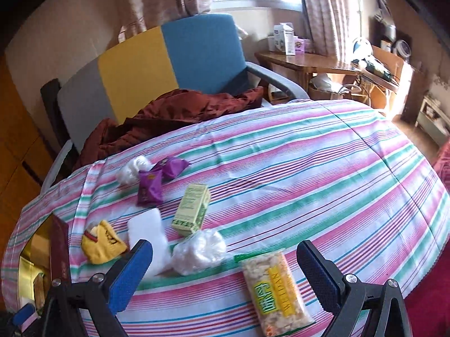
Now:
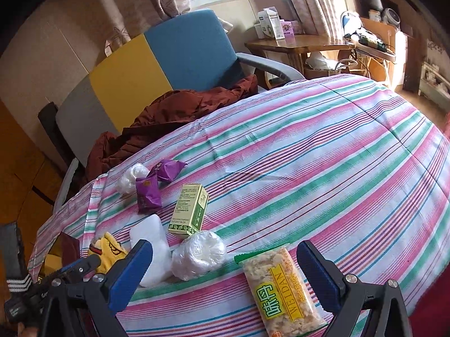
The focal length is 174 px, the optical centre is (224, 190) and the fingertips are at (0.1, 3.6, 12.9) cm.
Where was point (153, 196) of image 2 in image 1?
[155, 190]
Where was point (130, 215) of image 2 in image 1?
[127, 206]
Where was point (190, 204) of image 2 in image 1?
[196, 203]
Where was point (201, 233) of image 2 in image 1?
[205, 231]
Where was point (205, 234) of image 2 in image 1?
[209, 232]
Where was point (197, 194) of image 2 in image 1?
[203, 194]
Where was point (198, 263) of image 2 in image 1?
[201, 259]
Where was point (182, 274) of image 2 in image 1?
[182, 269]
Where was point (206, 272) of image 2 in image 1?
[206, 268]
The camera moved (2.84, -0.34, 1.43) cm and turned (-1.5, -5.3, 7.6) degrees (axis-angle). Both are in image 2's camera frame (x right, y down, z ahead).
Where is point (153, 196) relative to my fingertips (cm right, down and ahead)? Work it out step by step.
Match in image 1: (155, 190)
Lens distortion: too large to triangulate
Depth by eye: about 26.2 cm
Right of the camera: about -11.4 cm
Down from the camera: about 1.1 cm
From the fingertips = (right, down, depth) - fingertips = (-11.4, 1.1, 26.2) - (0.1, 3.6, 12.9) = (-11.5, -2.5, 13.3) cm
If I closed now, would that point be between the fingertips? no
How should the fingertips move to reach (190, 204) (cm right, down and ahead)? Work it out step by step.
Match in image 1: (196, 203)
Lens distortion: small
Corrected for the turn = (196, 203) rotated by (1.5, 5.3, -7.6) degrees = (214, 201)
Parallax in x = 214 - 190 = 24 px
Pixels from centre = 214 - 224 = -10 px
Depth = (focal length * move right - pixels from centre * move ahead) / parallax = (174 * 2.84 - (-10) * 1.43) / 24 = (494.16 - (-14.3)) / 24 = 508.46 / 24 = 21.2 cm
Right of the camera = (x - centre x) * depth / focal length = (190 - 224) * 21.2 / 174 = -4.1 cm
Down from the camera = (y - centre y) * depth / focal length = (204 - 190) * 21.2 / 174 = 1.7 cm
From the fingertips = (right, down, depth) - fingertips = (-4.1, 1.7, 21.2) - (0.1, 3.6, 12.9) = (-4.2, -1.9, 8.3) cm
If I closed now, would that point be between the fingertips? no
